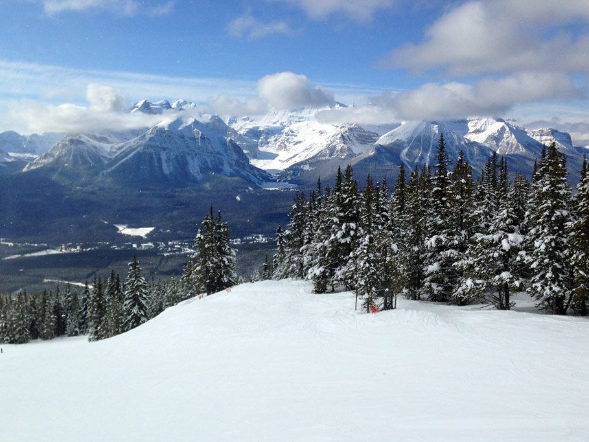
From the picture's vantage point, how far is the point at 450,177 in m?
32.8

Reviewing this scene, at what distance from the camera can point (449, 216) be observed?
3192cm

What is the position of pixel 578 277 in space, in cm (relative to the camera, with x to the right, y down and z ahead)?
(1763, 351, 2352)

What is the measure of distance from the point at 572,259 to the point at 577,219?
128 inches

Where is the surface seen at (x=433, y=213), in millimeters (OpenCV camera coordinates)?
(12246, -654, 33246)

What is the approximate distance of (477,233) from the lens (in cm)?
2971

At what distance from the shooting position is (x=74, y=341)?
6460 centimetres

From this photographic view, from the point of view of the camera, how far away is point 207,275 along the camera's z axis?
53319 mm

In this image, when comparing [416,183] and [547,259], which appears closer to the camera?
[547,259]

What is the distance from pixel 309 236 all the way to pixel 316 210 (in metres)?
3.97

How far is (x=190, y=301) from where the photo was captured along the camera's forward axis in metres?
43.1

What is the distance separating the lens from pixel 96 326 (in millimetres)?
64817

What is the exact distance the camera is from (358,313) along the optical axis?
95.8 ft

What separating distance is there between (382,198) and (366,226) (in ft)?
47.4

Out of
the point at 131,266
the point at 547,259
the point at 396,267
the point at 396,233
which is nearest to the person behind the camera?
the point at 547,259

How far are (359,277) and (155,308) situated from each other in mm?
54716

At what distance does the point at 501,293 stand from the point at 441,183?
10.6 m

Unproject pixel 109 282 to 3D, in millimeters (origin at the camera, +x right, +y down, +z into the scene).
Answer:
(-37044, 12253, 75296)

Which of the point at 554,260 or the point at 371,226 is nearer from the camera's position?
the point at 554,260

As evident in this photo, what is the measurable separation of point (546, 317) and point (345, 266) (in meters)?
16.5

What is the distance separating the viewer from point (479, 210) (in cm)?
3149

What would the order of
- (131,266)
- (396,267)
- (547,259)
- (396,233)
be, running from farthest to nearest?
1. (131,266)
2. (396,233)
3. (396,267)
4. (547,259)

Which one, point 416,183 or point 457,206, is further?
point 416,183
